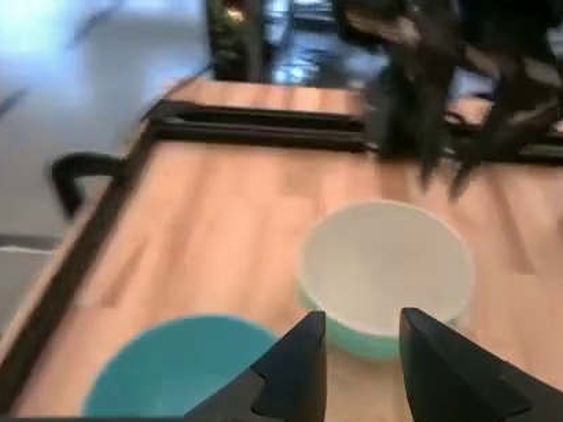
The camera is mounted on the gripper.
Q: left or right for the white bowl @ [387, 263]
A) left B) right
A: B) right
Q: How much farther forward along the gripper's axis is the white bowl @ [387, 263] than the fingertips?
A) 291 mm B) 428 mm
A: A) 291 mm
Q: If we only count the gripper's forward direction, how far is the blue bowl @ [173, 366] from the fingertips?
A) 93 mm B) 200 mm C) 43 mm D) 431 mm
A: B) 200 mm
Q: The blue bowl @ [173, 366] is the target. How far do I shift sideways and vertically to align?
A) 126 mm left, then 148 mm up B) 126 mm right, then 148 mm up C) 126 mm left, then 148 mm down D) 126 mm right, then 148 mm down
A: C) 126 mm left, then 148 mm down
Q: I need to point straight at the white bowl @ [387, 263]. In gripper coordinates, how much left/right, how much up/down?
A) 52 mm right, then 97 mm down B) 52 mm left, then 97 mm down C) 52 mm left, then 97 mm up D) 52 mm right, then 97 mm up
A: A) 52 mm right, then 97 mm down
